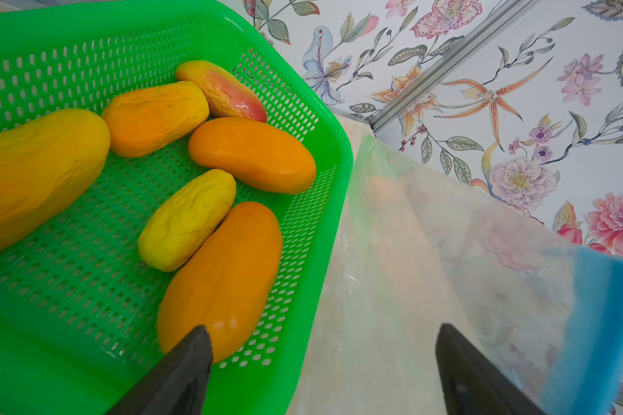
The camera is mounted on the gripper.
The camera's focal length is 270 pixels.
Prompt: What forward advance puts the fingertips level with the green basket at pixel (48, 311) in metres? Answer in JSON.
Response: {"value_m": 0.060}

Prompt: How far should you strafe to line up with the green basket in metres? Answer in JSON. Use signs: + is left.
Response: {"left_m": 0.177}

